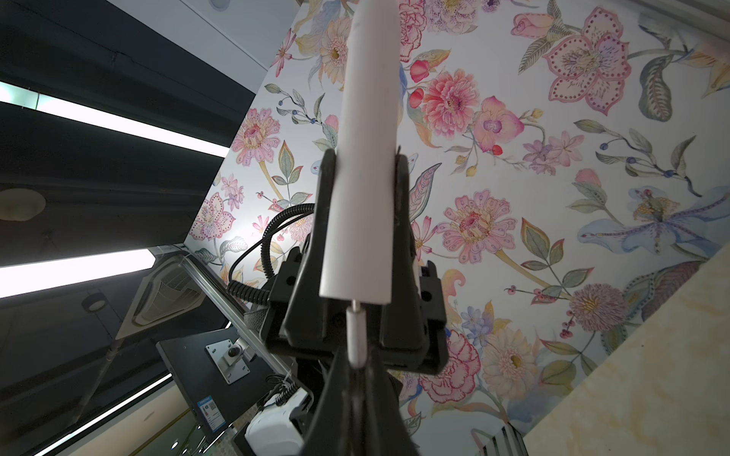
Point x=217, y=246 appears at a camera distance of 0.78 meters.
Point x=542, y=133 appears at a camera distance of 0.51 meters.
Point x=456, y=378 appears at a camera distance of 0.57 meters.
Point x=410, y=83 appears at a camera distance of 0.59 meters.
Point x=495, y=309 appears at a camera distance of 0.54 meters.
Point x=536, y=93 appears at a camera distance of 0.51 meters.
